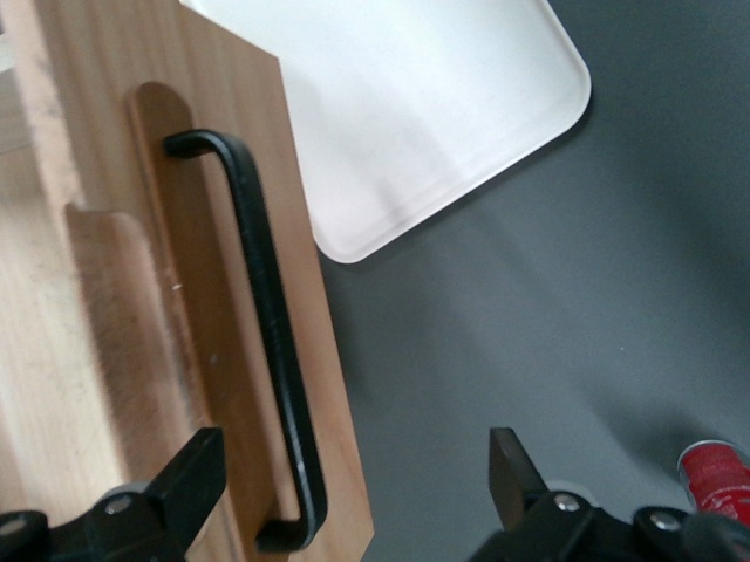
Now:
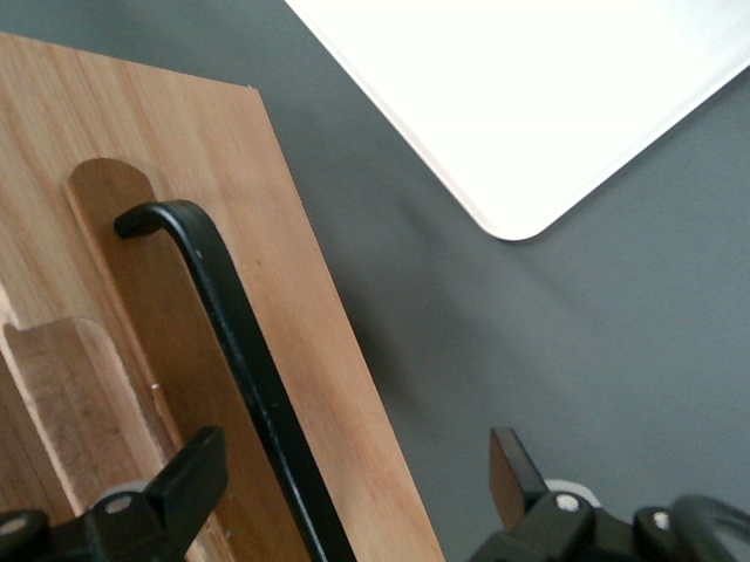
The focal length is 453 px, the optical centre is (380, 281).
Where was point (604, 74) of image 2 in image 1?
[421, 148]
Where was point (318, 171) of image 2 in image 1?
hidden
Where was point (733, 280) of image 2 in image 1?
[487, 322]
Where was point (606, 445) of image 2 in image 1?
[391, 439]
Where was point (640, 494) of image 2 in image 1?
[410, 481]
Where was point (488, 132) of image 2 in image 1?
[335, 172]
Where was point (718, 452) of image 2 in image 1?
[465, 452]
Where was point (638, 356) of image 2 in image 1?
[420, 370]
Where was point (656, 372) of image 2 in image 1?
[431, 385]
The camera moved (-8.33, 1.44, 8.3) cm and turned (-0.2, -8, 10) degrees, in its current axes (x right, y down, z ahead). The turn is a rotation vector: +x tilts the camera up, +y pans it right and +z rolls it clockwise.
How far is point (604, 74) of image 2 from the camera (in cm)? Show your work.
Match in image 1: (421, 148)
Lens distortion: small
Without the rotation = (421, 148) rotated by (0.2, 8, -10) degrees = (461, 133)
Shift in x = 461 − 604 = -143 px
Pixels from centre = 461 − 380 = 81 px
Depth = (focal length × move right − pixels from centre × move ahead) ÷ shift = (453 × (-8.33) − 81 × 8.3) ÷ (-143) = (-3773.49 − 672.3) ÷ (-143) = -4445.79 ÷ (-143) = 31.1 cm
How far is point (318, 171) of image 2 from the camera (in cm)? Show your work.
Match in image 1: hidden, so can't triangulate
Depth by eye ≈ 42.3 cm
